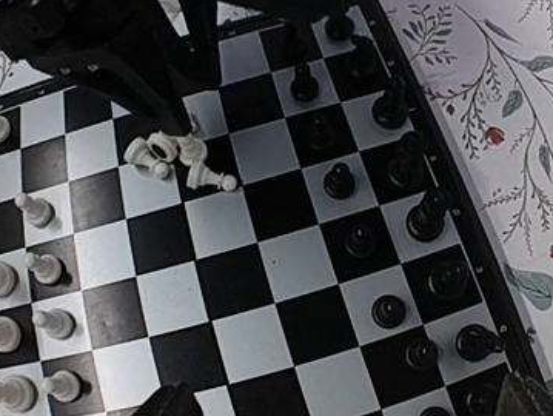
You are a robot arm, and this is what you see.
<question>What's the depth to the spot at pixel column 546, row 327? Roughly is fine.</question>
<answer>The spot at pixel column 546, row 327 sits about 0.24 m away.</answer>
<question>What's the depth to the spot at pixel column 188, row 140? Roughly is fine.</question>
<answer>The spot at pixel column 188, row 140 sits about 0.27 m away.</answer>
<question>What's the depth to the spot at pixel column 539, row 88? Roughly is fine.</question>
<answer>The spot at pixel column 539, row 88 sits about 0.29 m away.</answer>
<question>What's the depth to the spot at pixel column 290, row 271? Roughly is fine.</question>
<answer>The spot at pixel column 290, row 271 sits about 0.25 m away.</answer>
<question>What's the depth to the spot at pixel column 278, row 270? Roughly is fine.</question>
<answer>The spot at pixel column 278, row 270 sits about 0.25 m away.</answer>
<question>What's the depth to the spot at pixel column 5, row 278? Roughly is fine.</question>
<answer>The spot at pixel column 5, row 278 sits about 0.26 m away.</answer>
